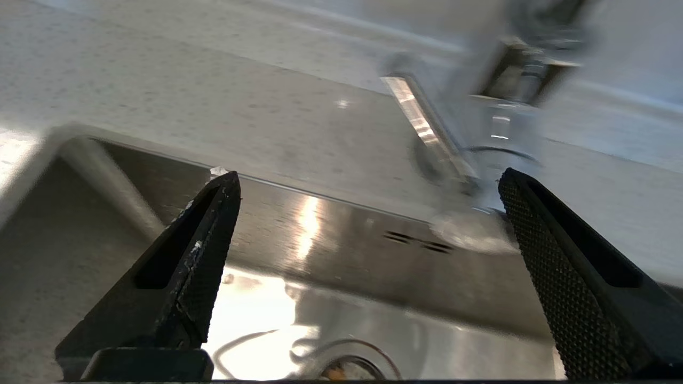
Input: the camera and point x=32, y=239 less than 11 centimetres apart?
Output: No.
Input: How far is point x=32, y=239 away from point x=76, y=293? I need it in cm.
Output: About 6.8 centimetres.
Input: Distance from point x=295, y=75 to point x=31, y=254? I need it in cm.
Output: About 23.0 centimetres.
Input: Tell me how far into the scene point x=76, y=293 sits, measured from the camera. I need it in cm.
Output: About 27.8 centimetres.
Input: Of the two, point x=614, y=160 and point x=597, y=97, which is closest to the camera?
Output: Point x=597, y=97.
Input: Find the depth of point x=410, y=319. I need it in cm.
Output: About 43.3 centimetres.
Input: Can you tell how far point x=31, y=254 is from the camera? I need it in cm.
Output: About 23.2 centimetres.
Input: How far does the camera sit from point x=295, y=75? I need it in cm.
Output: About 29.9 centimetres.
